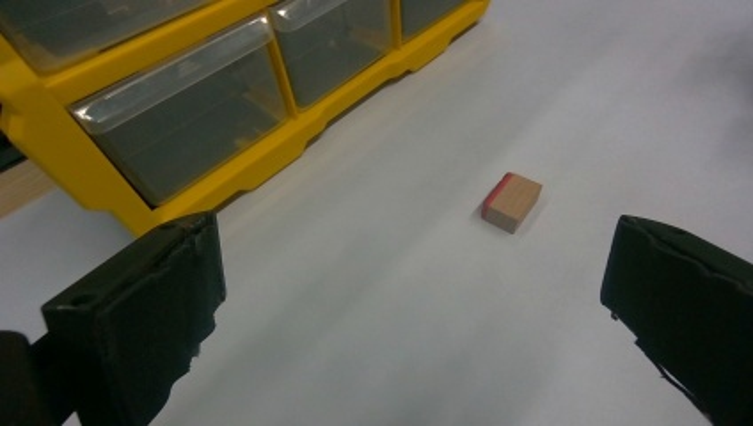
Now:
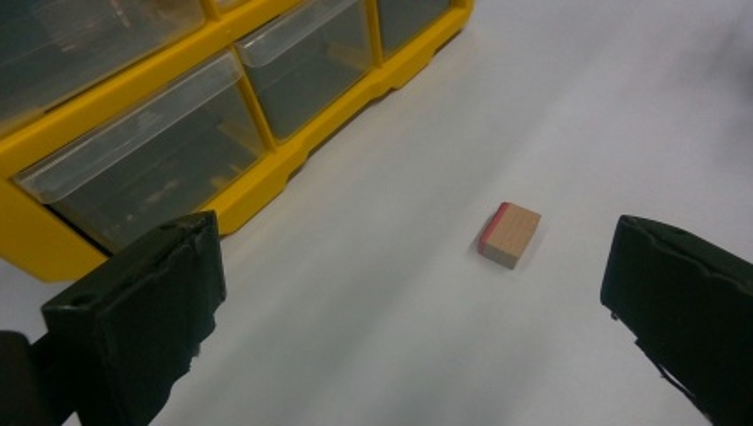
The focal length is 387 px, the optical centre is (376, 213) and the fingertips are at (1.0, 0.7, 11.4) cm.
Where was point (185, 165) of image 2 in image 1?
[213, 125]
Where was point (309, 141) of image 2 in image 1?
[329, 111]
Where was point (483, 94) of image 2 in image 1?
[495, 80]
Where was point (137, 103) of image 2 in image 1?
[180, 53]
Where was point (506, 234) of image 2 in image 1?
[509, 200]
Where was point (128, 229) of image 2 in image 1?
[159, 175]
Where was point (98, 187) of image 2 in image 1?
[137, 128]
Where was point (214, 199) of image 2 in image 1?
[236, 157]
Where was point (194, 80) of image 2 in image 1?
[231, 37]
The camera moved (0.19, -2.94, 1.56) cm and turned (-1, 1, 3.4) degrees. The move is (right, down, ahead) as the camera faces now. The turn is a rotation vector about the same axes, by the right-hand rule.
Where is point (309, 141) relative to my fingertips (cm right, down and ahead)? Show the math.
Same point in image 1: (329, 111)
Lens distortion: small
With the camera's turn undone = (329, 111) rotated by (1, -1, -3.4) degrees = (316, 107)
Disparity in y = 107 - 141 = -34 px
Pixels from centre = 107 - 213 = -106 px
Depth = (focal length * move down - pixels from centre * move ahead) / disparity = (387 * (-2.94) - (-106) * 1.56) / (-34) = (-1137.78 - (-165.36)) / (-34) = -972.42 / (-34) = 28.6 cm
Right of the camera = (x - centre x) * depth / focal length = (309 - 376) * 28.6 / 387 = -5.0 cm
Down from the camera = (y - centre y) * depth / focal length = (141 - 213) * 28.6 / 387 = -5.3 cm
From the fingertips = (right, down, depth) - fingertips = (-5.0, -5.3, 28.6) - (1.0, 0.7, 11.4) = (-6.0, -6.0, 17.2) cm
Between the fingers? no
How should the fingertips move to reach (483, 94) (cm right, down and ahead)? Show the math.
Same point in image 1: (495, 80)
Lens distortion: small
With the camera's turn undone = (495, 80) rotated by (1, -1, -3.4) degrees = (480, 66)
Disparity in y = 66 - 94 = -28 px
Pixels from centre = 66 - 213 = -147 px
Depth = (focal length * move down - pixels from centre * move ahead) / disparity = (387 * (-2.94) - (-147) * 1.56) / (-28) = (-1137.78 - (-229.32)) / (-28) = -908.46 / (-28) = 32.4 cm
Right of the camera = (x - centre x) * depth / focal length = (483 - 376) * 32.4 / 387 = 9.0 cm
Down from the camera = (y - centre y) * depth / focal length = (94 - 213) * 32.4 / 387 = -10.0 cm
From the fingertips = (right, down, depth) - fingertips = (9.0, -10.0, 32.4) - (1.0, 0.7, 11.4) = (8.0, -10.7, 21.0) cm
Between the fingers? no
